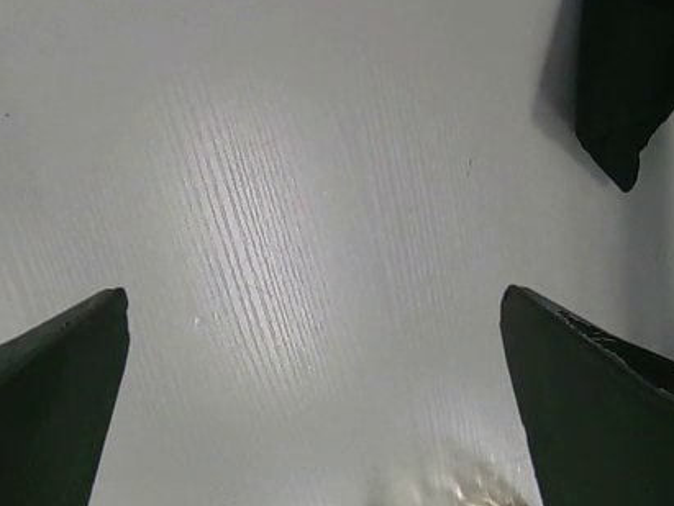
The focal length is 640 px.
* **closest between pixel <68, 321> and pixel <409, 12>:** pixel <68, 321>
* **closest between pixel <430, 125> and pixel <2, 121>:** pixel <2, 121>
* **closest between pixel <264, 320> and pixel <359, 460>:** pixel <264, 320>
* **pixel <466, 180> depth value (cm):** 39.2
* **d(pixel <68, 321>, pixel <409, 12>) (cm):** 28.9
